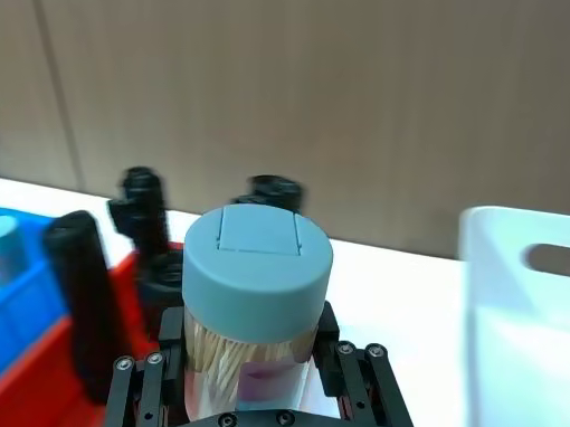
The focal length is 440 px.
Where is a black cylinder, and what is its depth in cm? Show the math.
Location: (72, 240)
Edges: (69, 313), (114, 300)
Span in the image = √((114 − 69)² + (313 − 300)²) = 47 px
Physical span ≈ 3.3 cm
Distance = focal length × physical span ÷ span in the image = 440 × 3.3 ÷ 47 = 30.9 cm
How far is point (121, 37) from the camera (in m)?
0.558
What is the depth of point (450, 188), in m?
0.481
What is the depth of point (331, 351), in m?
0.140
